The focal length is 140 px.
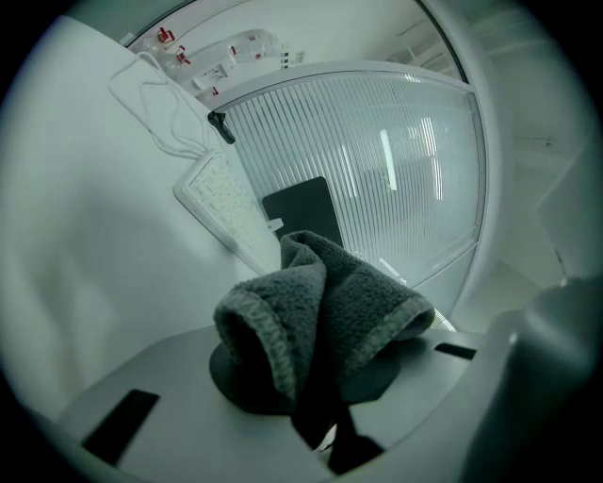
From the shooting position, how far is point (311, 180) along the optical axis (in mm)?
470

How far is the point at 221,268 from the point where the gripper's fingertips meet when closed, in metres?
0.13

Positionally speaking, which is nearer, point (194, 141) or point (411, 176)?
point (194, 141)

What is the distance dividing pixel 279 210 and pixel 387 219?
1.681ft

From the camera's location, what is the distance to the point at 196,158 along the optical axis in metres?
0.17

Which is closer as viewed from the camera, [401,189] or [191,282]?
[191,282]

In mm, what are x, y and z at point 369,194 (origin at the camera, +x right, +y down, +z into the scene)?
(301, -192, 567)

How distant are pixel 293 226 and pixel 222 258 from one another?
1.186ft

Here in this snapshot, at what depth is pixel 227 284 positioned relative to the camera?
0.566ft

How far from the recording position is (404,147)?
491mm

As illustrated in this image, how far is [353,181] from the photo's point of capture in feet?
1.76

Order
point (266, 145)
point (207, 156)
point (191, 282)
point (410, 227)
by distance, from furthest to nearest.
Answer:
point (410, 227)
point (266, 145)
point (207, 156)
point (191, 282)

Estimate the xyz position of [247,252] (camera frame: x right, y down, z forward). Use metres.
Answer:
(-0.088, 0.022, 0.228)

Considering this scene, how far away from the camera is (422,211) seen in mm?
628

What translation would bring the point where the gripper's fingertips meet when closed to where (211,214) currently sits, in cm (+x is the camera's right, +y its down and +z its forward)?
(-11.8, -8.4, 5.0)

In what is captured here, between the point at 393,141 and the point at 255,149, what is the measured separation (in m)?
0.57

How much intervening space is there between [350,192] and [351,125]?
269 millimetres

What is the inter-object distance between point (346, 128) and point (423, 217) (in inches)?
24.52

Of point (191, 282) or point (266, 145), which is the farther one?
point (266, 145)

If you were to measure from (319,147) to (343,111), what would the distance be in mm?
178

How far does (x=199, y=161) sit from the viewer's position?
0.16 metres

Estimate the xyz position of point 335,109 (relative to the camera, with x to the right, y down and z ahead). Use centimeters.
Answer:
(13.4, -48.5, 41.8)

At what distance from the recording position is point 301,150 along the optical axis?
18.57 inches

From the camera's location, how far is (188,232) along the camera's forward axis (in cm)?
13.5

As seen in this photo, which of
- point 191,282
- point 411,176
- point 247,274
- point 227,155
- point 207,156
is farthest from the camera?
point 411,176

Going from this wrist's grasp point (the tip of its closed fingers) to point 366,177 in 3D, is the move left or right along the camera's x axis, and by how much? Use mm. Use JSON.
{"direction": "right", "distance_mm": 270}

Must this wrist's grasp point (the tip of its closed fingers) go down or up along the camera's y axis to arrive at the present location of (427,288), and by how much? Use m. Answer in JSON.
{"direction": "down", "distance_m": 0.337}
